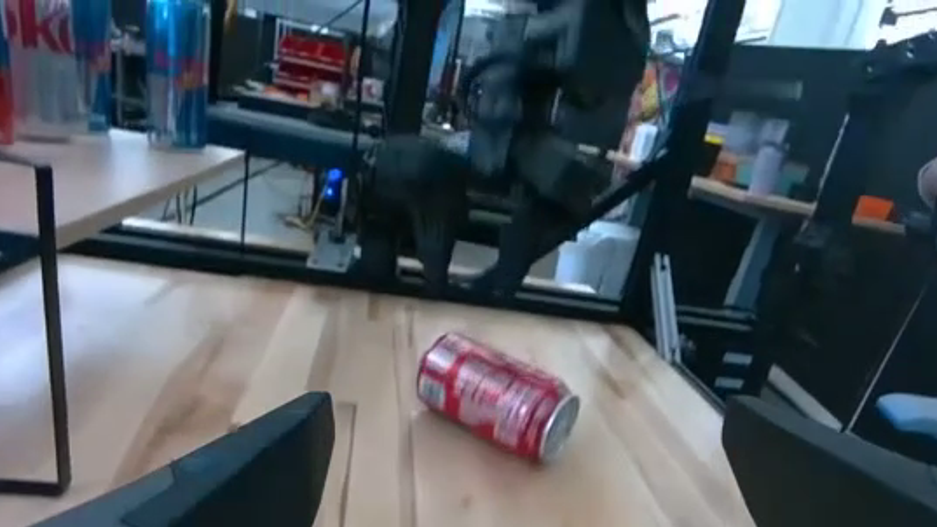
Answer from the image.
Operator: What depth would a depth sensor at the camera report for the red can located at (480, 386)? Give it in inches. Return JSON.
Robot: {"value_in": 17.2}
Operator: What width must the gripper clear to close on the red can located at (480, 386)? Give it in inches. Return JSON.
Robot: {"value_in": 2.5}
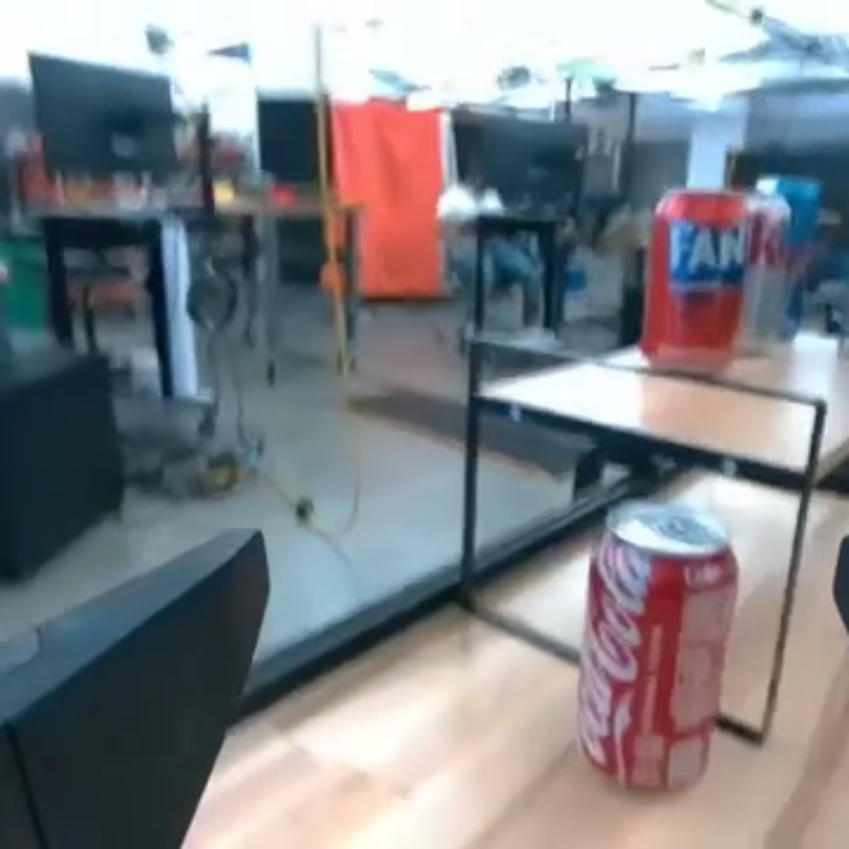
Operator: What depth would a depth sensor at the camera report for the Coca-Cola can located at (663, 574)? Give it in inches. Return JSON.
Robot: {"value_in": 12.8}
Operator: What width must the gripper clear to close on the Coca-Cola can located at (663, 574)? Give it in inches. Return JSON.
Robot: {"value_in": 2.5}
